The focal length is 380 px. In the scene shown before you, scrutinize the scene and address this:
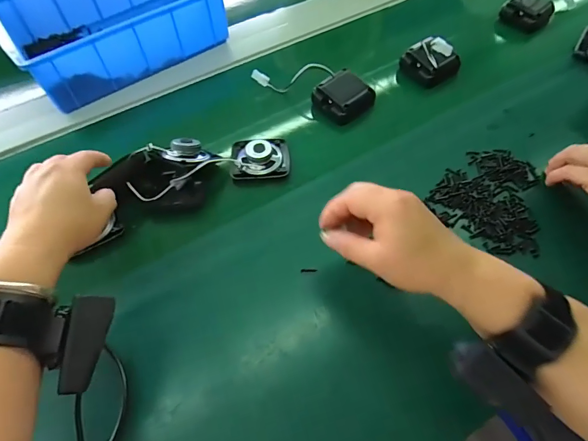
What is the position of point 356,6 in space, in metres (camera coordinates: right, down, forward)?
(0.116, -0.399, 0.715)

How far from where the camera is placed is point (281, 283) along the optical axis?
425 millimetres

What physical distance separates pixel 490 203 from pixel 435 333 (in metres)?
0.17

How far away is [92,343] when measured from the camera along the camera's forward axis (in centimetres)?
28.8

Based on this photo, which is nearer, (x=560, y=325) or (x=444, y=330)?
(x=560, y=325)

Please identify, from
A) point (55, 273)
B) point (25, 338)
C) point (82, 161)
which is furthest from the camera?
point (82, 161)

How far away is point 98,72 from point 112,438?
0.44 metres

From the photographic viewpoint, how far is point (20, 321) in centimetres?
25.3

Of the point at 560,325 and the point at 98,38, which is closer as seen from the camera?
the point at 560,325

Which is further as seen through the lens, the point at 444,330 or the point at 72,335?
the point at 444,330

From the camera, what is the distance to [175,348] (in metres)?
0.39

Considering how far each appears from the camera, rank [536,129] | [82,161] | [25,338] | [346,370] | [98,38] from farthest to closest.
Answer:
[536,129]
[98,38]
[346,370]
[82,161]
[25,338]

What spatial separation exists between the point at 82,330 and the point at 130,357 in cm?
8.9

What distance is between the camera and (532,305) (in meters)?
0.27

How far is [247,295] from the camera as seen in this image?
1.385 ft

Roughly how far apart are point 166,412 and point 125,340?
7.8 centimetres

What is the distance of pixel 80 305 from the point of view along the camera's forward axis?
0.29 metres

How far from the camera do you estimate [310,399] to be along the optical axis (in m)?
0.39

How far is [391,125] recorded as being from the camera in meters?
0.53

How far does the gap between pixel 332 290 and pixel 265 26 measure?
52.9cm

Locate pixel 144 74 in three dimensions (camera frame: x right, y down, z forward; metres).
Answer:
(-0.219, -0.214, 0.564)

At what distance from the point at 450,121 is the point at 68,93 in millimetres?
520

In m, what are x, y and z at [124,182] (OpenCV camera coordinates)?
(-0.193, -0.044, 0.437)
